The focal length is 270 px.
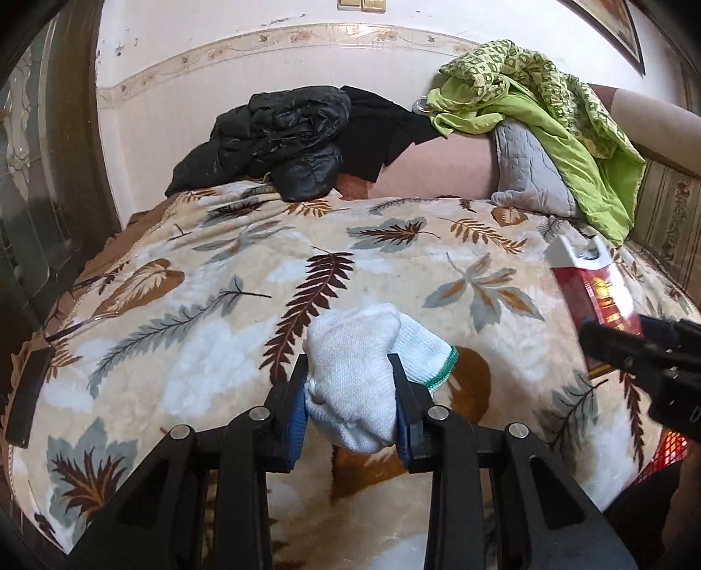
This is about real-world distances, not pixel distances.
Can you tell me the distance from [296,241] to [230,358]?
0.699 feet

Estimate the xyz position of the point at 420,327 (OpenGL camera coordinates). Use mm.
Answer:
(37, -19, -138)

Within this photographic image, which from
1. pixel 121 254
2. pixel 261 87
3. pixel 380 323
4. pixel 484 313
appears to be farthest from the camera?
pixel 261 87

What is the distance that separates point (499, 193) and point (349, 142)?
0.413 metres

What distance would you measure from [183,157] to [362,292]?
36.62 inches

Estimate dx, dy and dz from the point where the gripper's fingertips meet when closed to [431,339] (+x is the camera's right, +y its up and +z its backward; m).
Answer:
(0.045, 0.009, -0.010)

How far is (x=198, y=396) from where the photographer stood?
0.181 metres

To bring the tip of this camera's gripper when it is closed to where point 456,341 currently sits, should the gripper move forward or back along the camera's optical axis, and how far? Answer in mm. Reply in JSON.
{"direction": "forward", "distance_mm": 109}

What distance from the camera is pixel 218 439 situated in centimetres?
6.7

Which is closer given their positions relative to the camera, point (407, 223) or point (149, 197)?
point (407, 223)

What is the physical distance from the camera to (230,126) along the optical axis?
1.882ft

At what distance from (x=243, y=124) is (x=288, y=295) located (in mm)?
560

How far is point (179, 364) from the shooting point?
0.204 meters

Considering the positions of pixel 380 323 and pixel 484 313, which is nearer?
pixel 380 323

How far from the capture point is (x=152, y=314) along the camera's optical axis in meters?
0.266

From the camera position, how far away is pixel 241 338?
0.782 ft

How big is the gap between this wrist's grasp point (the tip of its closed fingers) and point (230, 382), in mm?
124

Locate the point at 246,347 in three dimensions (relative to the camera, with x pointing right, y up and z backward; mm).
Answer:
(-94, -50, -231)

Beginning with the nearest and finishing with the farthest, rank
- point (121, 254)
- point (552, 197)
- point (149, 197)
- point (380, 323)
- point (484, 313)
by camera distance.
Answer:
point (380, 323)
point (484, 313)
point (121, 254)
point (552, 197)
point (149, 197)

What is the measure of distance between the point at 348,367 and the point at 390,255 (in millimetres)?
299

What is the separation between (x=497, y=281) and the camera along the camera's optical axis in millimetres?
319

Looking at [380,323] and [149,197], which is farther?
[149,197]

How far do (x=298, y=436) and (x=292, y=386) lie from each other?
0.058ft

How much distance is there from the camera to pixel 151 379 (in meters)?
0.189

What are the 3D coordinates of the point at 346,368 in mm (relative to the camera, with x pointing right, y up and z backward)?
(-1, -26, -91)

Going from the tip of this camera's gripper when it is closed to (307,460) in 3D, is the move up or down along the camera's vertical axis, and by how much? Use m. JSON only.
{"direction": "down", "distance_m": 0.073}

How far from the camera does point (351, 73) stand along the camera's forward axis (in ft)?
2.297
